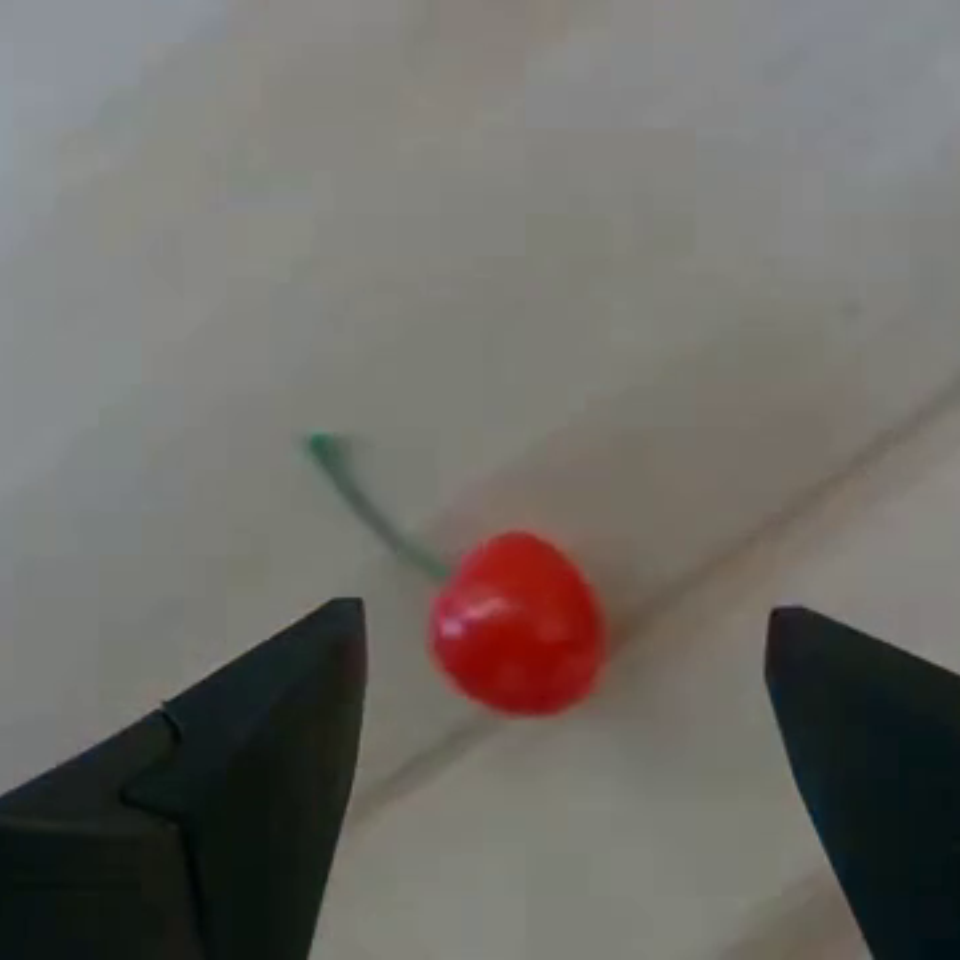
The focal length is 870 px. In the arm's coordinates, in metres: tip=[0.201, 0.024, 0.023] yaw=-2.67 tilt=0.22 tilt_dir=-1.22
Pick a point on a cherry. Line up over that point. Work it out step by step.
Cherry: pixel (518, 622)
Spot straight below the gripper: (565, 625)
Gap right in the image ~ -0.005 m
Gap up in the image ~ 0.000 m
Image right, in the arm's axes = (cos(yaw), sin(yaw)) = (cos(-2.67), sin(-2.67)) = (-0.891, -0.454)
Image up, in the arm's axes = (-sin(yaw), cos(yaw)) = (0.454, -0.891)
Move = gap right * image right + gap up * image up = -0.005 * (-0.891, -0.454) + 0.000 * (0.454, -0.891) = (0.004, 0.002) m
Target = tip + move = (0.201, 0.024) + (0.004, 0.002) = (0.205, 0.026) m
Distance to move = sqrt(0.004**2 + 0.002**2) = 0.004 m
Lined up before moving (within 0.02 m)? 0.004 < 0.02, so yes
